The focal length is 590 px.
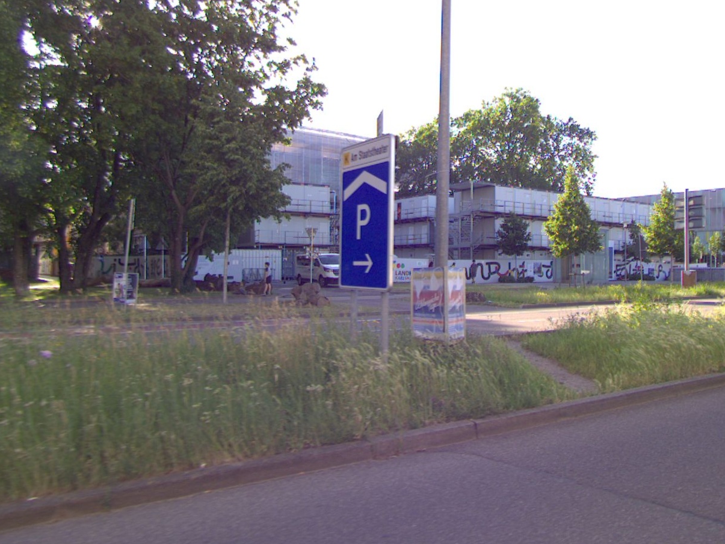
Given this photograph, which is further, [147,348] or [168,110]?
[168,110]

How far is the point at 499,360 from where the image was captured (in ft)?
21.6

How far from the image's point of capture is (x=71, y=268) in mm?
29406

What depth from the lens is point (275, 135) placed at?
24.5m

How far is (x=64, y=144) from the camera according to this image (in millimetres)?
24876

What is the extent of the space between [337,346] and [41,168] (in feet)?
65.9

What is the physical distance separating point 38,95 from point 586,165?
66021 millimetres

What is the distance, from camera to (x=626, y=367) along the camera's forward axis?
21.7ft

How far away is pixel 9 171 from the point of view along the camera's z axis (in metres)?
20.5

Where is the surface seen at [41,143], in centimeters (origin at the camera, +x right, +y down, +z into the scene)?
(-1091, -422, 2078)

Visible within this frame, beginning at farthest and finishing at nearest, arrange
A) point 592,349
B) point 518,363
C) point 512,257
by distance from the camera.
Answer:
point 512,257 > point 592,349 > point 518,363

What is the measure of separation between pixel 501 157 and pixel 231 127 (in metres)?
62.1

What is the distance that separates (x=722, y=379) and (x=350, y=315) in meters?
11.1

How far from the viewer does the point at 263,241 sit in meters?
56.6

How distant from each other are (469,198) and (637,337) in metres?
50.4

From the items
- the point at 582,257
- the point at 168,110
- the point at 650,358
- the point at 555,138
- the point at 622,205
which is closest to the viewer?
the point at 650,358

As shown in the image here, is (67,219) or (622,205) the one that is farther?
(622,205)

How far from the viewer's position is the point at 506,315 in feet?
51.6

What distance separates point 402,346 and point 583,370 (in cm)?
242

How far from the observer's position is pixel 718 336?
7.60 metres

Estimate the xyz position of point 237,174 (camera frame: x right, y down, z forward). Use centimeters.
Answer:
(-421, -322, 2042)

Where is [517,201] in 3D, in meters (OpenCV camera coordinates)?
(15.03, -6.49, 56.10)

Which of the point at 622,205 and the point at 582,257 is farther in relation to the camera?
the point at 622,205
